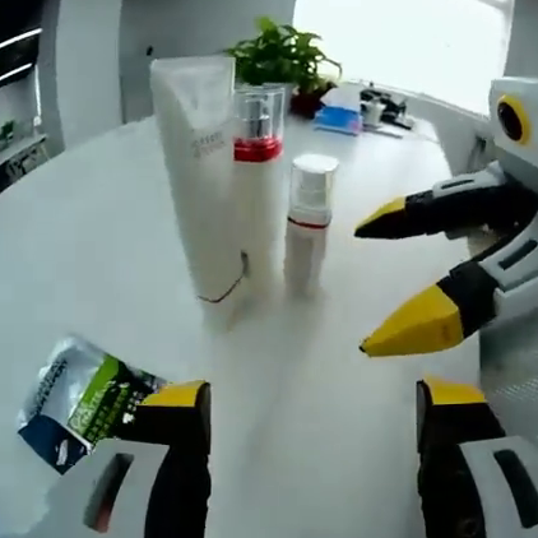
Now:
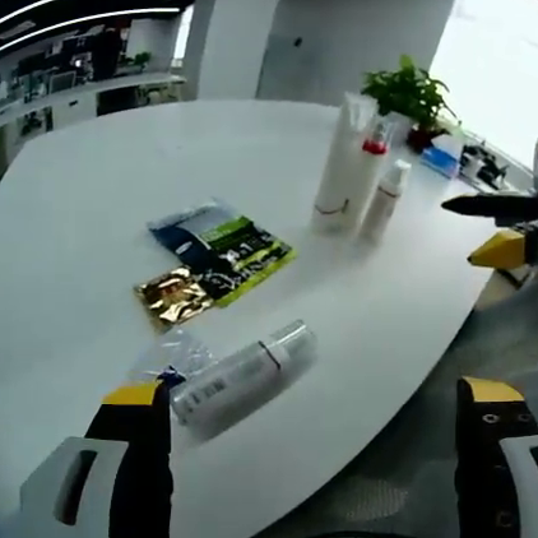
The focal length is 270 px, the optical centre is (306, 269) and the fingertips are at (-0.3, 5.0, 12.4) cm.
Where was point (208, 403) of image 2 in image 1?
out of view
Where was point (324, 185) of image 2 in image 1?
[192, 263]
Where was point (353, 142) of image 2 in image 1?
[208, 157]
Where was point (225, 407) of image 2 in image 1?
out of view
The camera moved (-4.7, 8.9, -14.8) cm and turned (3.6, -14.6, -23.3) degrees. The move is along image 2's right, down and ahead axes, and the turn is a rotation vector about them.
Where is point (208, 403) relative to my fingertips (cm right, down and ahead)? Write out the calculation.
Same point in image 1: out of view, so can't triangulate
Depth by eye ≈ 15.3 cm
Right of the camera ≈ -6.4 cm
Down from the camera ≈ 8.8 cm
From the fingertips = (right, down, depth) − fingertips = (-6.4, 8.8, 15.3) − (-0.3, 5.0, 12.4) = (-6.1, 3.8, 2.9) cm
If I closed now, would that point be between the fingertips? no
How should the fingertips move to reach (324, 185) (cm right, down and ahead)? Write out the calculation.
Same point in image 1: (192, 263)
Lens distortion: small
Without the rotation = (192, 263) rotated by (-3.6, 14.6, 23.3) degrees = (273, 251)
Shift in y = 251 − 185 = 66 px
Pixels from centre = 251 − 269 = -18 px
Depth = (focal length × move down − pixels from centre × move ahead) / shift = (270 × 8.9 − (-18) × (-14.8)) / 66 = (2403 − 266.4) / 66 = 2136.6 / 66 = 32.4 cm
Right of the camera ≈ 2.3 cm
Down from the camera ≈ -10.4 cm
From the fingertips = (right, down, depth) − fingertips = (2.3, -10.4, 32.4) − (-0.3, 5.0, 12.4) = (2.6, -15.4, 20.0) cm
If I closed now, would that point be between the fingertips? no
